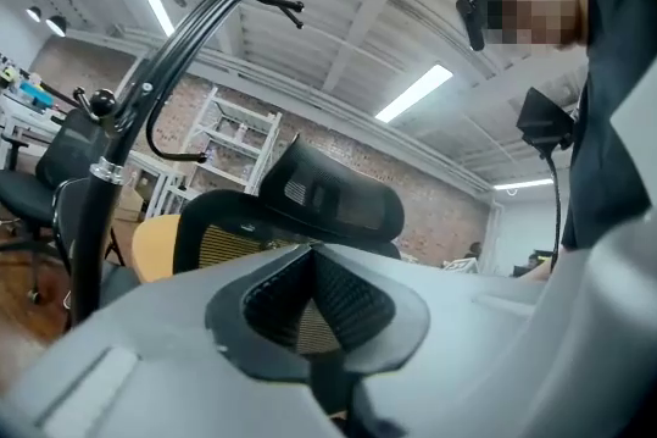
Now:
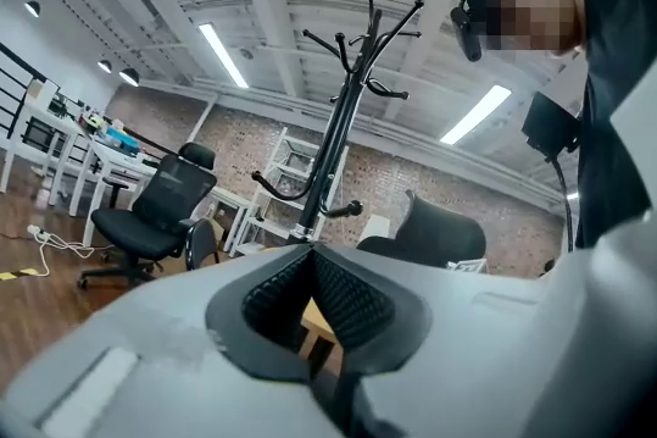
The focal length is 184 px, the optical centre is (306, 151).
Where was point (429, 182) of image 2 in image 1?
[362, 158]
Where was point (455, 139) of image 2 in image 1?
[390, 118]
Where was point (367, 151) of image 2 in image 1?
[302, 122]
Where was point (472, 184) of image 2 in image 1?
[403, 164]
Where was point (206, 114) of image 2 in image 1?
[133, 69]
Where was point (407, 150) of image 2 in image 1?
[343, 125]
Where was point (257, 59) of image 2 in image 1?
hidden
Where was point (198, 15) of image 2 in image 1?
out of view
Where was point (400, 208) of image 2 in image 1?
hidden
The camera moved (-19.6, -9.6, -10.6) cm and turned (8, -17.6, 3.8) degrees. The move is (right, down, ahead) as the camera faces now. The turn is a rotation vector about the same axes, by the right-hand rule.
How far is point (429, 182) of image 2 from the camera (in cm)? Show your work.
In image 1: (362, 158)
Lens distortion: too large to triangulate
Depth by eye ≈ 277.9 cm
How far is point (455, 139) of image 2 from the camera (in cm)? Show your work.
In image 1: (390, 118)
Lens distortion: too large to triangulate
Depth by eye ≈ 196.4 cm
